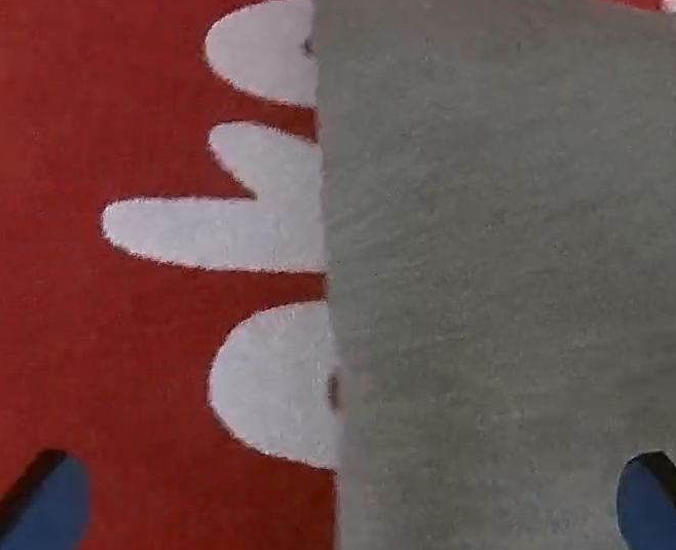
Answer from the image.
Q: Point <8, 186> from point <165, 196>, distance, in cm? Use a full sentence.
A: The Euclidean distance from point <8, 186> to point <165, 196> measures 7 cm.
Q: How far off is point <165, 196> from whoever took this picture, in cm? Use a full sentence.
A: The camera is separated from point <165, 196> by 23 cm.
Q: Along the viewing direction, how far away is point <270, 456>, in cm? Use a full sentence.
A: The depth of point <270, 456> is 20 cm.
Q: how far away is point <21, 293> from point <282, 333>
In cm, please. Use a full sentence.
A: Measured in 3D, the distance from point <282, 333> to point <21, 293> is 10 cm.
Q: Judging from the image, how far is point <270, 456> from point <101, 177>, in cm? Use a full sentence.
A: The vector from point <270, 456> to point <101, 177> has a length of 13 cm.
